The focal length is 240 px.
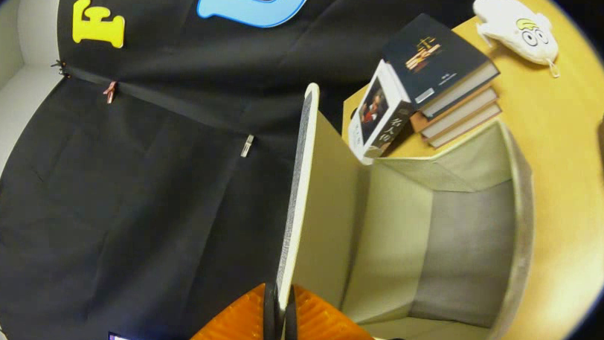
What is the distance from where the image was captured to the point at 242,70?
77.9 cm

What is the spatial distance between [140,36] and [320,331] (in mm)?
993

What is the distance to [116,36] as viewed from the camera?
55.9 centimetres

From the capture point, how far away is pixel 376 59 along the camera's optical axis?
687mm

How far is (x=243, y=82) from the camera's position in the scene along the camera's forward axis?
82.7cm

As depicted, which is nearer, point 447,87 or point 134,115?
point 447,87

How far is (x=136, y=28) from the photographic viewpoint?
0.555 m

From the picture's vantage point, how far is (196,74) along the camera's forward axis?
30.92 inches

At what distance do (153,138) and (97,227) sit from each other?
453mm

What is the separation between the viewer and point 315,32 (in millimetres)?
629

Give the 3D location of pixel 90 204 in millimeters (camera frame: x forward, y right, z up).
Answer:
(624, -757, -126)

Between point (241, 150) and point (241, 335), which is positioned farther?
point (241, 150)

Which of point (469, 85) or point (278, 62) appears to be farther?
point (278, 62)

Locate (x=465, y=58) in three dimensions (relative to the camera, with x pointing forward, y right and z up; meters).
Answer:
(0.272, 0.254, 0.200)

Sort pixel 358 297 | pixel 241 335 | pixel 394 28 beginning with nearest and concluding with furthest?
pixel 241 335
pixel 358 297
pixel 394 28

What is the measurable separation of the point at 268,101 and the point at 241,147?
253 millimetres

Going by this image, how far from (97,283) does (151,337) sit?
0.301 m

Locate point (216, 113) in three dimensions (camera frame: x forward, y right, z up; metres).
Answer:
(0.941, -0.346, 0.273)

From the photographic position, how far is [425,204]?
0.365 m

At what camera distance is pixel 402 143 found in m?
0.526

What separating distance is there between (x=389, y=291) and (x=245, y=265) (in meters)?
0.682

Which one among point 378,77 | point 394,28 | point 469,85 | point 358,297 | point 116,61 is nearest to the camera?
point 358,297

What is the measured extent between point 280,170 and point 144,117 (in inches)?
25.44
